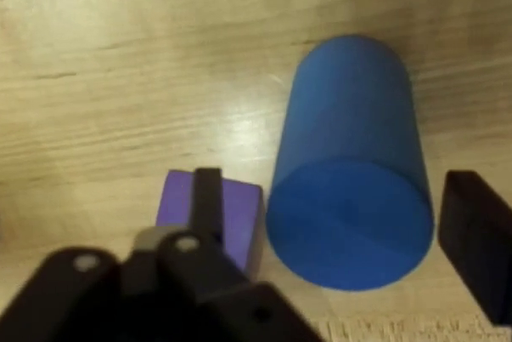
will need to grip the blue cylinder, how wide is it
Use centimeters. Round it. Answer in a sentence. Side to side, the width of the blue cylinder is about 3 centimetres.
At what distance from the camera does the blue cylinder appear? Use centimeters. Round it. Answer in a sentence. The distance between the lens and the blue cylinder is 13 centimetres.
